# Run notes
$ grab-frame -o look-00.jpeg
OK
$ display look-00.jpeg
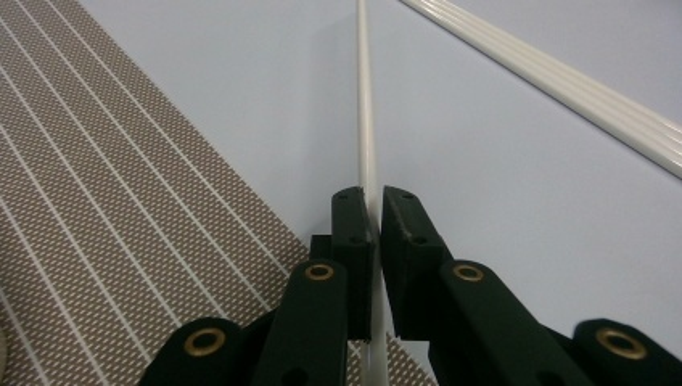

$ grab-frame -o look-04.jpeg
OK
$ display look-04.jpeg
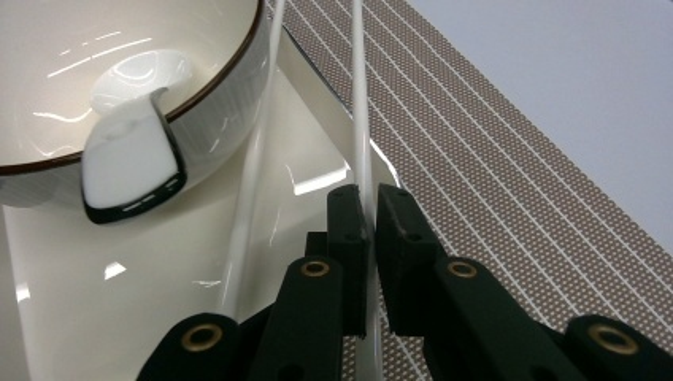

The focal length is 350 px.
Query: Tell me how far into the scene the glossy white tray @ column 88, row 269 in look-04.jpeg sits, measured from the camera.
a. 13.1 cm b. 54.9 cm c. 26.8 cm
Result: a. 13.1 cm
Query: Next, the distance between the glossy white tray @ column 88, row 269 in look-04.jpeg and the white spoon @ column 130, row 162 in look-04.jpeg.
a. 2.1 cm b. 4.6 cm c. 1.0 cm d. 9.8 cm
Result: d. 9.8 cm
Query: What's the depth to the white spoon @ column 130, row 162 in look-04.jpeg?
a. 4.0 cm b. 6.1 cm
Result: b. 6.1 cm
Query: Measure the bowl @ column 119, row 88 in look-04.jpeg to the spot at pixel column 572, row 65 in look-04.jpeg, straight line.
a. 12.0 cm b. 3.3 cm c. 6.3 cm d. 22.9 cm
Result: d. 22.9 cm
